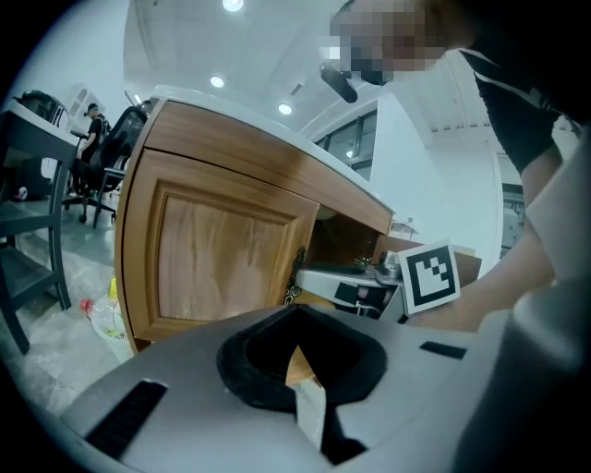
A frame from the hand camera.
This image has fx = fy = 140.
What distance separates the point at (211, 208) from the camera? It's about 16.5 cm away.
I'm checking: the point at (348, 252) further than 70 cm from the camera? No.
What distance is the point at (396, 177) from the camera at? Estimated at 225.7 cm.
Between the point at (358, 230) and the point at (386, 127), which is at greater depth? Farther: the point at (386, 127)
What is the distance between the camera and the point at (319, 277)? Roughly 16.2 cm.
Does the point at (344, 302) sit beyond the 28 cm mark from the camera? No.
